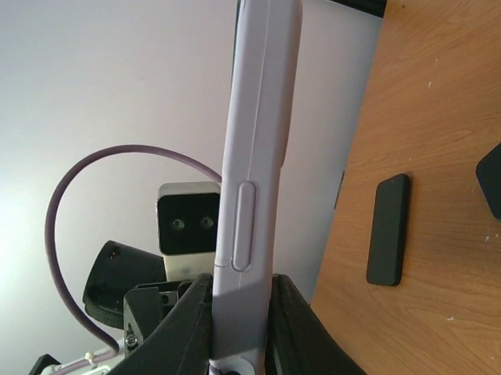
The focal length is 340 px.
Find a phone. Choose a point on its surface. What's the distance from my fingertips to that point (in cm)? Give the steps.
Where the fingertips would meet: at (245, 287), depth ≈ 9.6 cm
Phone: at (388, 238), depth ≈ 43.9 cm
Forward = object depth − fingertip depth = 43.9 − 9.6 = 34.3 cm
Right of the fingertips ≈ 19.1 cm
Down from the fingertips ≈ 5.3 cm
Distance = √(forward² + right² + down²) = √(34.3² + 19.1² + 5.3²) = 39.6 cm
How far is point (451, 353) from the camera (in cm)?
30.4
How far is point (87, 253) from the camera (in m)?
0.682
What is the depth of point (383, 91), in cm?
60.4
